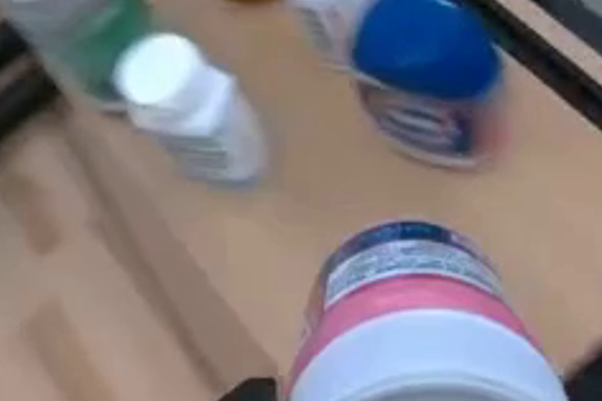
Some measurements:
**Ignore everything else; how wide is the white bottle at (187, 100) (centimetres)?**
roughly 4.7 cm

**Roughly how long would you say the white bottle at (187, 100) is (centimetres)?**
roughly 9.2 cm

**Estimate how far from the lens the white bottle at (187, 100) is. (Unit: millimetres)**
roughly 387 mm

